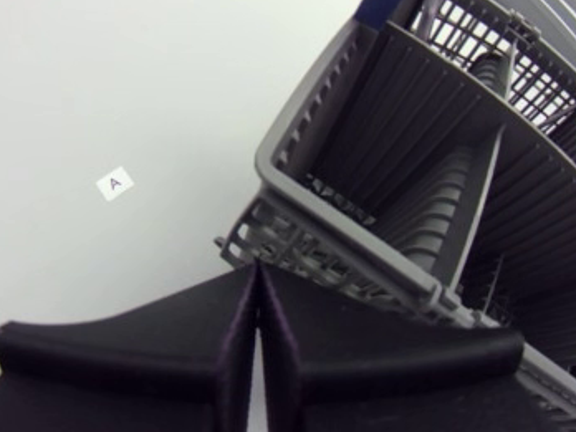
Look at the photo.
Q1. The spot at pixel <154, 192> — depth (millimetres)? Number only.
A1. 194

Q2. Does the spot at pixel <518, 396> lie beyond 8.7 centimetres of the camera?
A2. no

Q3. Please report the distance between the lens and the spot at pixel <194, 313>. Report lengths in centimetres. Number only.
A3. 6.4

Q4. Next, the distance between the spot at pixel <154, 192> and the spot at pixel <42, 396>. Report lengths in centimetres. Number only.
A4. 16.8

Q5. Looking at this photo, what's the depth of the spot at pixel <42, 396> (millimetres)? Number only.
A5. 36

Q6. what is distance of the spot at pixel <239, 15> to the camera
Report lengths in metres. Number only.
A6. 0.259

